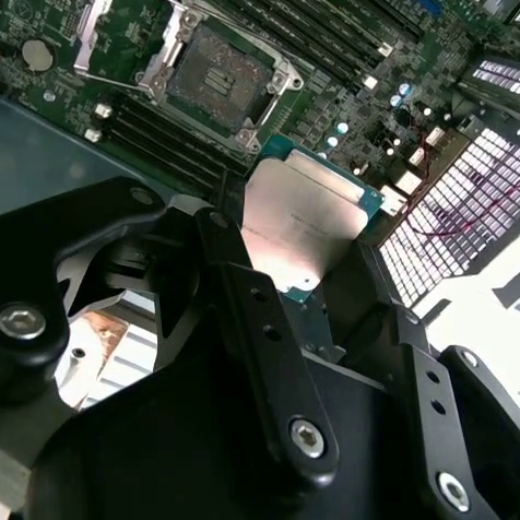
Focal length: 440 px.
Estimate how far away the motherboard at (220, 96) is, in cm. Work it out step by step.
True size ≈ 31.6 cm
Edges: (12, 96), (451, 96)
Size in the image = 451 - 12 = 439 px
Distance from the camera = focal length · true size / size in the image = 440 · 31.6 / 439 = 31.7 cm
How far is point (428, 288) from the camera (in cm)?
23.8
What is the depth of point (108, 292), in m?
0.100
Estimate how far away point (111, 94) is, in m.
0.306
